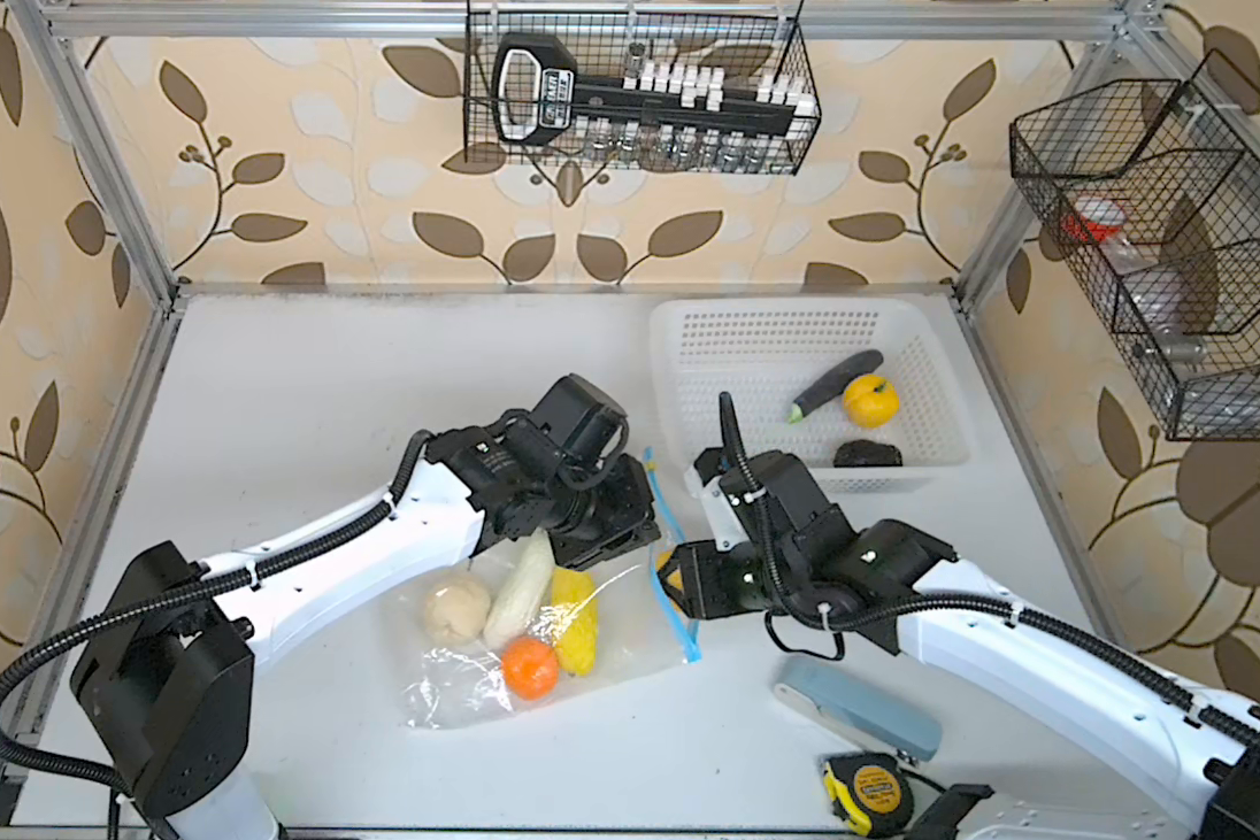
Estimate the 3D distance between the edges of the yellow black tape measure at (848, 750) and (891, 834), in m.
0.075
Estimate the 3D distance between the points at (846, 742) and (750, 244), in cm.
66.3
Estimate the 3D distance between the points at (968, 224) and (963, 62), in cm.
26.8
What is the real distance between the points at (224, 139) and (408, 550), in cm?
74.5
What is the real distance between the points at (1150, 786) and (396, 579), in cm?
43.6
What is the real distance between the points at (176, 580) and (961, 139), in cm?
105.3
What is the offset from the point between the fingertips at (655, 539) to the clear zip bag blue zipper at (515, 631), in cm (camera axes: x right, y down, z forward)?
-13.2, 11.1, 8.1
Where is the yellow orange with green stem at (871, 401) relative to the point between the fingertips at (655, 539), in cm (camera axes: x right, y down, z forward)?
30.0, -12.3, 22.9
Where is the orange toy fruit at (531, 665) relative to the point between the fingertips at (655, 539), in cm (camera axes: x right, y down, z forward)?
-11.6, 13.2, 3.9
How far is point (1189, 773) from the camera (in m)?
0.429
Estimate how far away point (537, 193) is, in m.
1.138
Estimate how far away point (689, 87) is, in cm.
83.4
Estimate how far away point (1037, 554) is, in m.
0.974
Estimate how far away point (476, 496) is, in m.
0.568
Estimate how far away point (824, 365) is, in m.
1.117
